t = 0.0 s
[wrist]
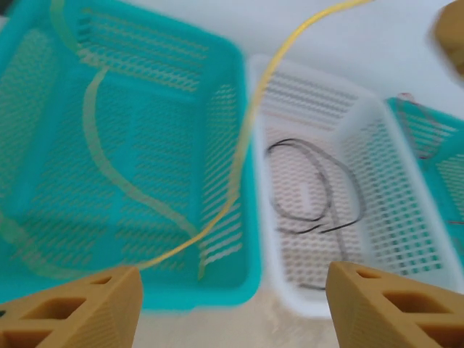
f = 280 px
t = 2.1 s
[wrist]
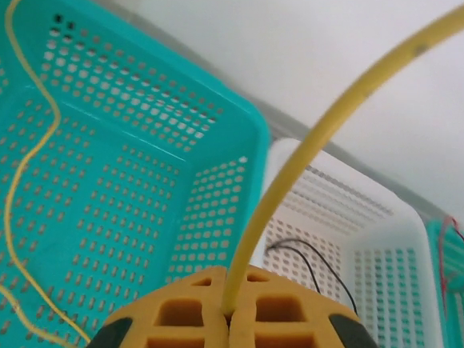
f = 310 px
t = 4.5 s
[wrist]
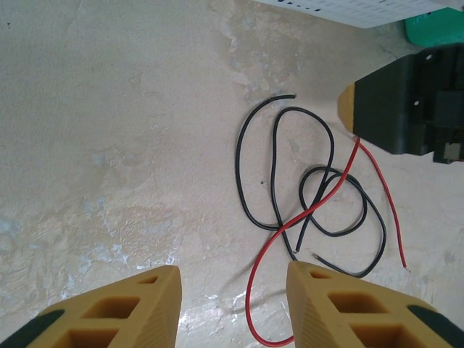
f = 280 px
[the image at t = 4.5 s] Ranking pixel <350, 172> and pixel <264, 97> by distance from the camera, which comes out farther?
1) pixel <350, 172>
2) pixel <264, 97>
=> 1
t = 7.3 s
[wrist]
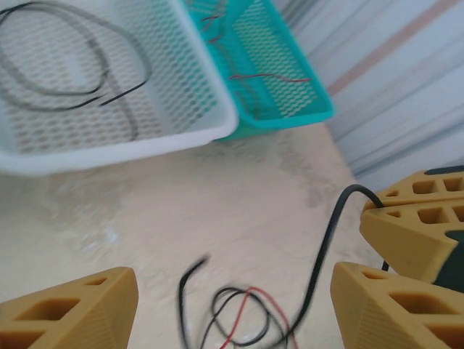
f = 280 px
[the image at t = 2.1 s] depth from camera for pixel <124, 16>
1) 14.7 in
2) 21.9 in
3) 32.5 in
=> 1
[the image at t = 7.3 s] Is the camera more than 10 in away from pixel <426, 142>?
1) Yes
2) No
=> 1
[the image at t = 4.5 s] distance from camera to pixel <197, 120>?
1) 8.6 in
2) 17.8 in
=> 1
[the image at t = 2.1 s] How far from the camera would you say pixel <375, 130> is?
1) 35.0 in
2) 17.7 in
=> 2
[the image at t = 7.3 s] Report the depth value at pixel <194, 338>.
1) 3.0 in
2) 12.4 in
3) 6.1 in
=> 2
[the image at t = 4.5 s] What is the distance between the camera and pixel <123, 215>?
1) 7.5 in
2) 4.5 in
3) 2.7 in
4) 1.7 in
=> 1
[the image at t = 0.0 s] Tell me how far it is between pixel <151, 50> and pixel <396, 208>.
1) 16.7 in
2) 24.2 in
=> 1
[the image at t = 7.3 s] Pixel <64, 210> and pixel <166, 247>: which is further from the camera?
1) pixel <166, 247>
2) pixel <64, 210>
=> 1
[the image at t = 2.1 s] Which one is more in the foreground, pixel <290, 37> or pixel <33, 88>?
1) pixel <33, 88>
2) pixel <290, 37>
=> 1
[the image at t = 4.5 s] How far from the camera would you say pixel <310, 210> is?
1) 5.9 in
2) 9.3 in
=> 2
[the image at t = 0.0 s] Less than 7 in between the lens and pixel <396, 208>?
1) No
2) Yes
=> 1
